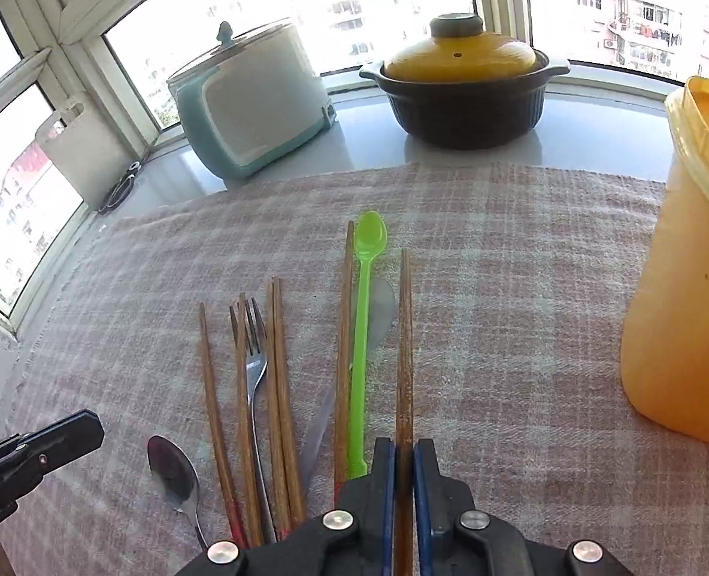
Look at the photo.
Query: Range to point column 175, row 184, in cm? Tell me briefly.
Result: About 49.3 centimetres from the camera.
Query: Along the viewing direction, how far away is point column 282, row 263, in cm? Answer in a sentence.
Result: I'd say 28.5 centimetres.
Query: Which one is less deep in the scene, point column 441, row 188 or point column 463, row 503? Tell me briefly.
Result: Closer: point column 463, row 503
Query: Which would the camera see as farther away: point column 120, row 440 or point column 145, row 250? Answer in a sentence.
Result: Point column 145, row 250 is the farther one.
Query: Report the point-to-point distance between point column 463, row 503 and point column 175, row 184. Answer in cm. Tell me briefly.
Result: Looks like 55.3 centimetres.
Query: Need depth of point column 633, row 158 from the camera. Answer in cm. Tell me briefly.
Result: Looks like 26.2 centimetres.
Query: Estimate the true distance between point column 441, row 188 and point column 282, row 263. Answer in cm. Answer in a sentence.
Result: I'd say 13.9 centimetres.
